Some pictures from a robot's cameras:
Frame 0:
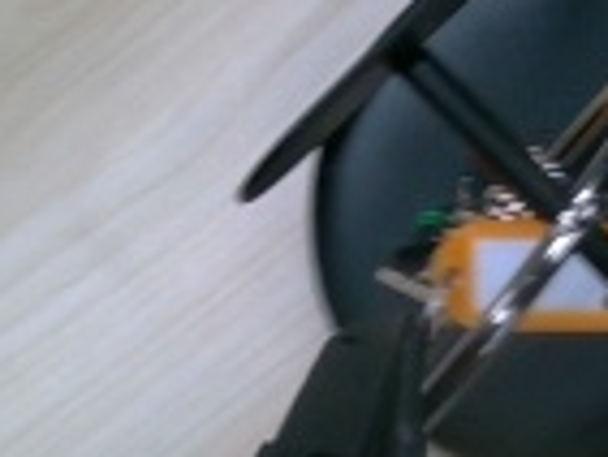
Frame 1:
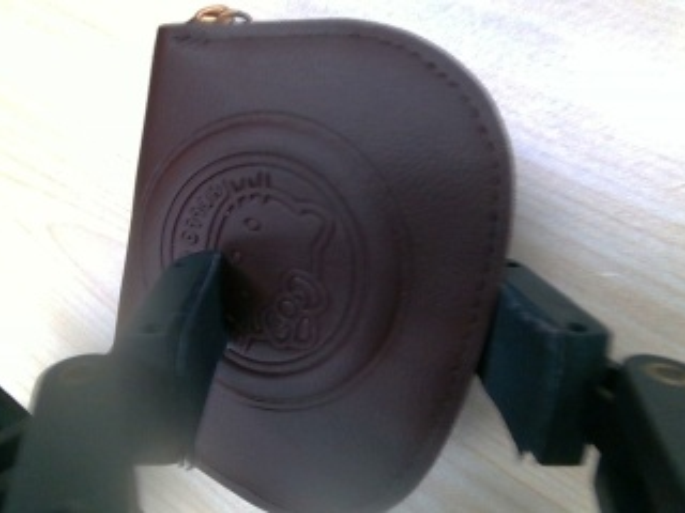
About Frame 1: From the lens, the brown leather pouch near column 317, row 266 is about 10 cm away.
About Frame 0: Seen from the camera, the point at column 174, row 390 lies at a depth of 30 cm.
